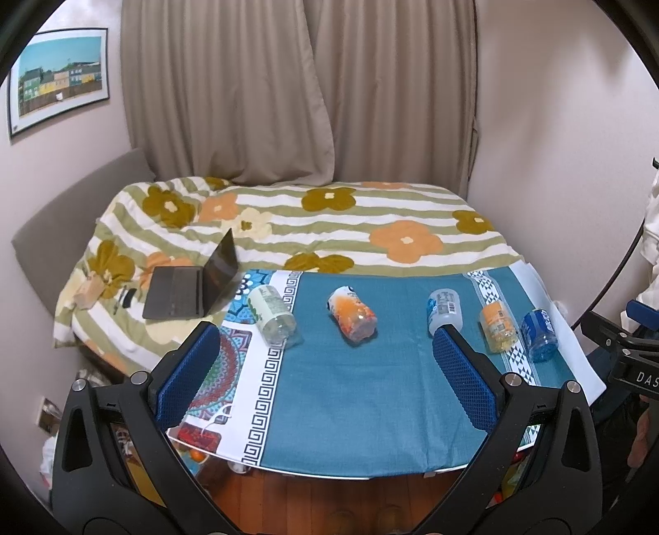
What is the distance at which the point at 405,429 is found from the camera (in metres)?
0.280

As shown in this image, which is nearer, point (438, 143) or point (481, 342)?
point (481, 342)

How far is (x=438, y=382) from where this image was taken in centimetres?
33.8

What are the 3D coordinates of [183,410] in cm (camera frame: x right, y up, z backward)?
(-5.4, -5.9, -7.0)

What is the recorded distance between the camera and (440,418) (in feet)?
0.941

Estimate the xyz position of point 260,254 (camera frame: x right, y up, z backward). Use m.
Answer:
(-0.253, -0.010, -0.936)

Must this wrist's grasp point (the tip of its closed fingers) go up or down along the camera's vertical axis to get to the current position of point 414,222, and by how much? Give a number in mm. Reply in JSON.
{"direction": "up", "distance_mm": 166}

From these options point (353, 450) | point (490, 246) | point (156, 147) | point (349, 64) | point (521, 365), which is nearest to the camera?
point (353, 450)

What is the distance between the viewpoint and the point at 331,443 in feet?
0.891

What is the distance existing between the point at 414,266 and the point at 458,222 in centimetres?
42.7

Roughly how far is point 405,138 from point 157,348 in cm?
161.6

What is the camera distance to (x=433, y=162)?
1.489 meters

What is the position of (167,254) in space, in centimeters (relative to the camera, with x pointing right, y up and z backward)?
(-67.6, -1.1, -91.9)

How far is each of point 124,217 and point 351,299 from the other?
109.5 cm

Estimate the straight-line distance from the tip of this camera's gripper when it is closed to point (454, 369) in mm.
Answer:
69

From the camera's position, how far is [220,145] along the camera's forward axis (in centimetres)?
137.3

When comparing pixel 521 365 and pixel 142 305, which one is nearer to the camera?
pixel 521 365

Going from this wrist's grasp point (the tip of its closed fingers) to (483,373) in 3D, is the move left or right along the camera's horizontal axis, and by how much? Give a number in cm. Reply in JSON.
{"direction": "right", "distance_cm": 5.6}

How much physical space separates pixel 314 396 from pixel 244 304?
235 millimetres

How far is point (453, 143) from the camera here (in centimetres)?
138.2

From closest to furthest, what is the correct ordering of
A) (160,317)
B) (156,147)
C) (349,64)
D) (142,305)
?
1. (160,317)
2. (142,305)
3. (349,64)
4. (156,147)

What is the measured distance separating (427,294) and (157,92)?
1.730m

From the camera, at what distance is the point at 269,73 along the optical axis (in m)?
1.101

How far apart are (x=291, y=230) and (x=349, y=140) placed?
722 millimetres

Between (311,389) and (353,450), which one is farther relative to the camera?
(311,389)

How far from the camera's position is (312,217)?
3.686ft

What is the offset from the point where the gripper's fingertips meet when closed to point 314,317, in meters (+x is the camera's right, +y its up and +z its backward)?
(-0.026, -0.086, -0.331)
